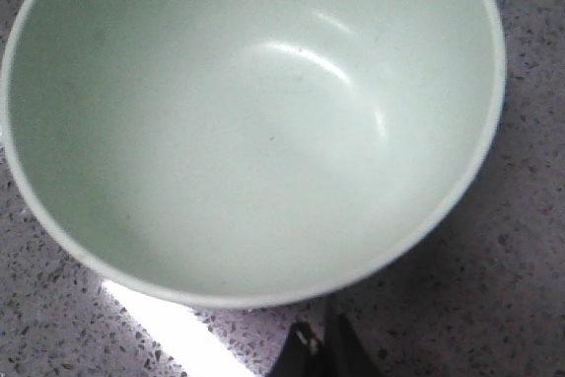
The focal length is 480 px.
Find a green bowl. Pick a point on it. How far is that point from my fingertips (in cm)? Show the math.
Where the fingertips would meet: pixel (321, 357), depth ~ 11.7 cm
Green bowl: pixel (247, 138), depth ~ 17.6 cm
Ahead = object depth - fingertip depth = 17.6 - 11.7 = 5.9 cm
Right of the fingertips ~ -2.7 cm
Down from the fingertips ~ -6.4 cm
Total distance = sqrt(ahead**2 + right**2 + down**2) = sqrt(5.9**2 + (-2.7)**2 + (-6.4)**2) = 9.1 cm
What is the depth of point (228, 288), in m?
0.13
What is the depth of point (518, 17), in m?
0.18
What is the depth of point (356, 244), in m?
0.15
